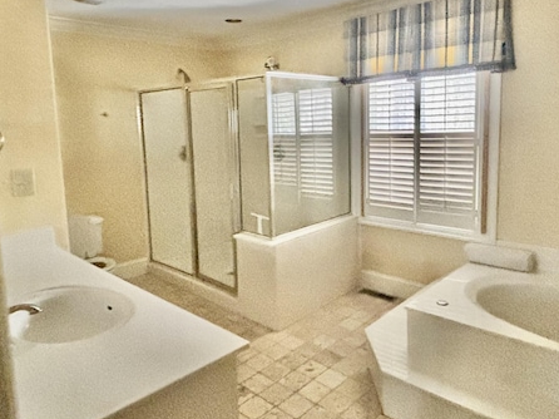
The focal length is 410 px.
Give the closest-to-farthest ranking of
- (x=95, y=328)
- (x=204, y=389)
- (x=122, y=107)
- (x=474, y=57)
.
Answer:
(x=204, y=389)
(x=95, y=328)
(x=474, y=57)
(x=122, y=107)

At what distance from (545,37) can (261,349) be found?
267 centimetres

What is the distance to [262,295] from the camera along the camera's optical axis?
315 cm

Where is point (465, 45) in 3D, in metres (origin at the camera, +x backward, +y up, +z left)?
(-2.57, 1.07, -1.22)

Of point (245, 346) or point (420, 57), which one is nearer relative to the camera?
point (245, 346)

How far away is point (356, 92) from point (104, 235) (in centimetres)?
257

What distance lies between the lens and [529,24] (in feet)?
7.83

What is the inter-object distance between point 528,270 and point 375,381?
3.96 ft

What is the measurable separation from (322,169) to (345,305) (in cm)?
113

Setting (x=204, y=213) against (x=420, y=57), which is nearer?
(x=420, y=57)

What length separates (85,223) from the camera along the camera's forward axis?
11.7ft

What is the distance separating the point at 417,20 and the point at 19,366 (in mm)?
2896

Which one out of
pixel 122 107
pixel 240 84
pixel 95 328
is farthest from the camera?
pixel 122 107

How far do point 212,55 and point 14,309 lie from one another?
11.5ft

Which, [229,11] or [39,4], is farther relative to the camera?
[229,11]

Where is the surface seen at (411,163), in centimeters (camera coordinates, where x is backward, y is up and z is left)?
(-310, 35, -101)

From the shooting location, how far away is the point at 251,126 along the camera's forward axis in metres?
3.20

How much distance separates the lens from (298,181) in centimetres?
341

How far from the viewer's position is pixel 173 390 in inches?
46.4

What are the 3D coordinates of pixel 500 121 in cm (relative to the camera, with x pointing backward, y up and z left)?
(-260, 58, -145)

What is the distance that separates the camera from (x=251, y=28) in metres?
3.79

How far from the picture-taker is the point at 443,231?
3043mm

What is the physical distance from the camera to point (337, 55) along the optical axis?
3.40m
